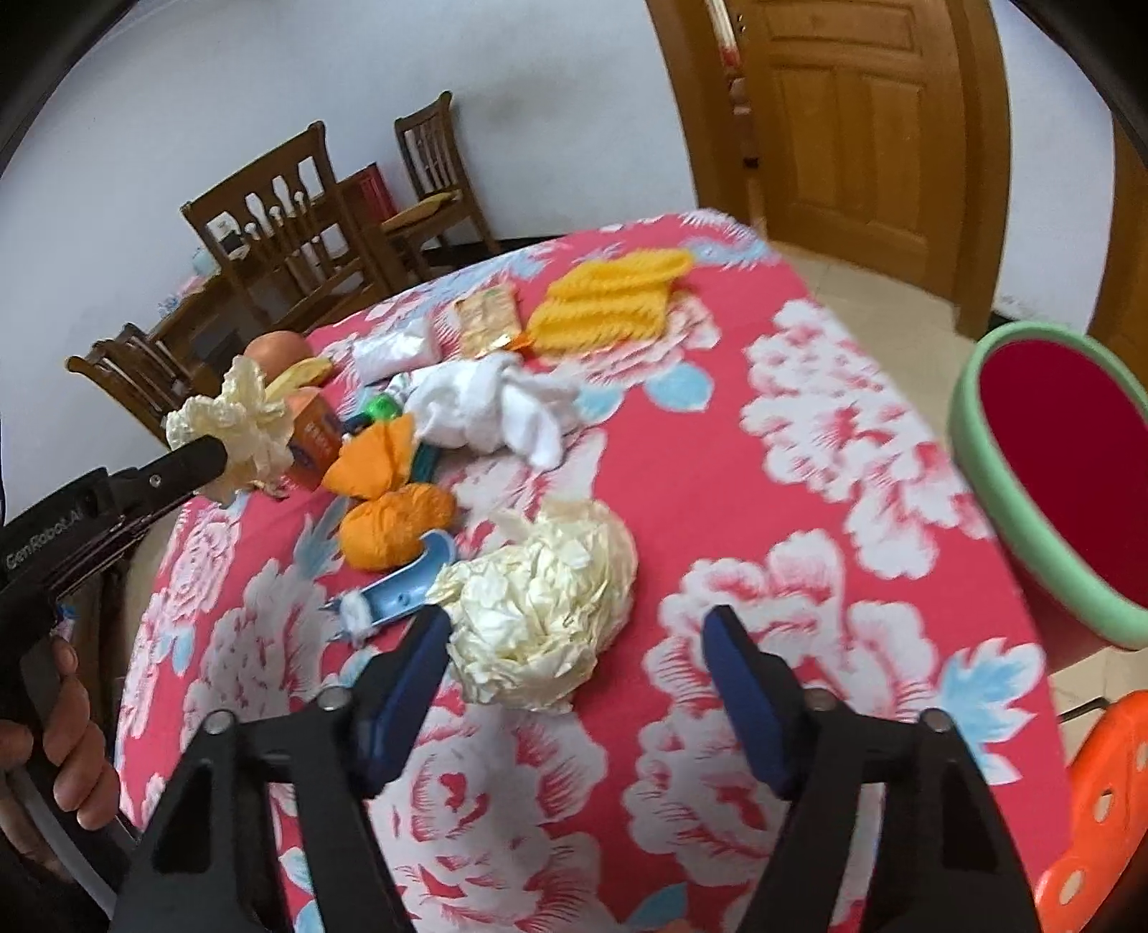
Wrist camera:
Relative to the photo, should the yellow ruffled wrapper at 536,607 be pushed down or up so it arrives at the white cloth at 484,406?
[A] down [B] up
B
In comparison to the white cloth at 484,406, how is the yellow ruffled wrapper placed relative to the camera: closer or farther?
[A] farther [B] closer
B
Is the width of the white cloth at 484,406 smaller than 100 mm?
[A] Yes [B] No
A
